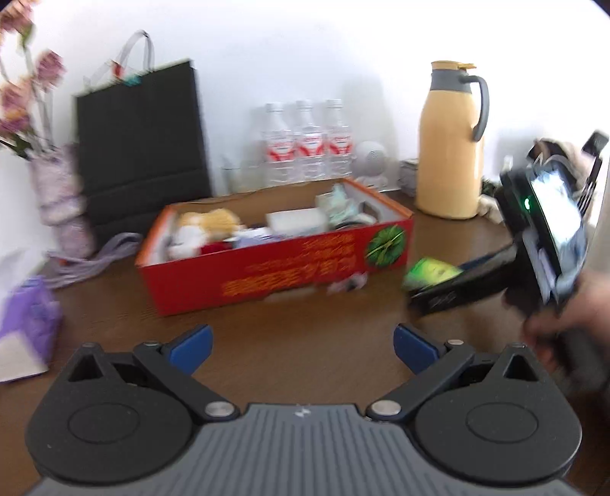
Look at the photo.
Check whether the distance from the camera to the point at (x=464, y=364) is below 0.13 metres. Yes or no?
yes

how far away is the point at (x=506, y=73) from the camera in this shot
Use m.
0.605

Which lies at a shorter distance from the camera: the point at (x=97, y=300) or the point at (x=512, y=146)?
point at (x=97, y=300)

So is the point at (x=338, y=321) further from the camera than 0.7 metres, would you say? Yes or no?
no

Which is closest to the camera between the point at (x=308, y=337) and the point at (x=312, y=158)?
point at (x=308, y=337)

